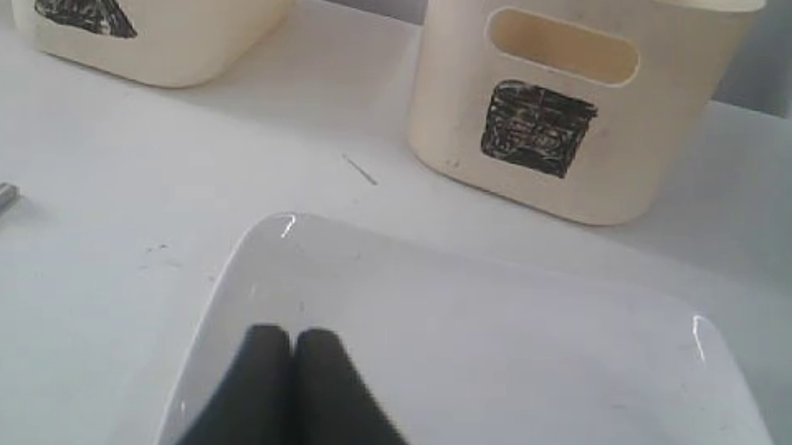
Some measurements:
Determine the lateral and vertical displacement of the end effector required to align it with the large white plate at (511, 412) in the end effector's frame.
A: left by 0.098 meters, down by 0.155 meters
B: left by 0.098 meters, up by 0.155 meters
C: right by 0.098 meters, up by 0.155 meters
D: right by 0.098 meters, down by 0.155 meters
D

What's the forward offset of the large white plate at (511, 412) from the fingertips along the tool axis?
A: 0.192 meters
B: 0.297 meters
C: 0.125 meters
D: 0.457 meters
A

